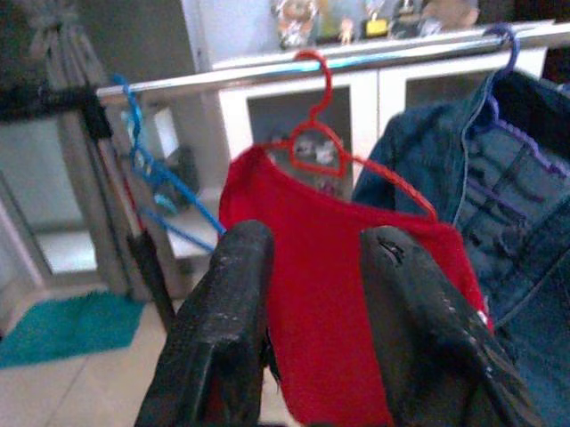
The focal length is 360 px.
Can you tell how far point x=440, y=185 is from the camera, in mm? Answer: about 407 millimeters
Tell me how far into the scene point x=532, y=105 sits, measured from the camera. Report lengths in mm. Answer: about 350 millimeters
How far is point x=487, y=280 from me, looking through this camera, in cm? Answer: about 37.3 centimeters
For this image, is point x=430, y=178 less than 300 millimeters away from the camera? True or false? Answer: false
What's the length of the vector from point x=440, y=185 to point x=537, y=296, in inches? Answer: about 5.7 inches
